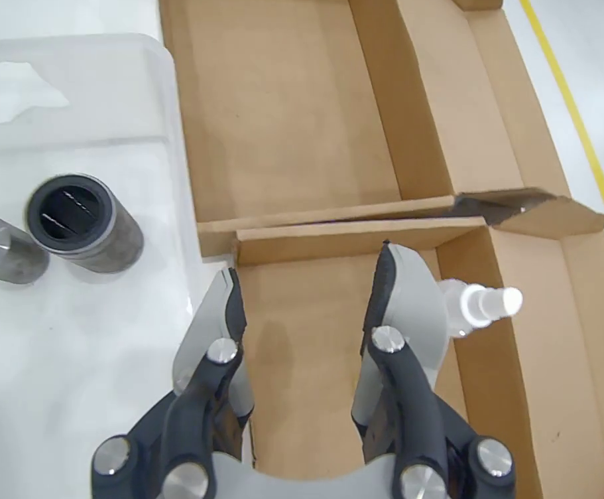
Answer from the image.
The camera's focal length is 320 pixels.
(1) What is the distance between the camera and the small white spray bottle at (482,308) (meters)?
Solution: 0.173 meters
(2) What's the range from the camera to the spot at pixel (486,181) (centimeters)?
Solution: 30.4 centimeters
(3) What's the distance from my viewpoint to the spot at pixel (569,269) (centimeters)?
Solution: 36.3 centimeters
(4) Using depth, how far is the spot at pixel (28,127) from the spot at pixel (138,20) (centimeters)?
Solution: 15.3 centimeters
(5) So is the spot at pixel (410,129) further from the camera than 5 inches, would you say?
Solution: yes
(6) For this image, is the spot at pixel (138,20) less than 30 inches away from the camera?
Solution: yes
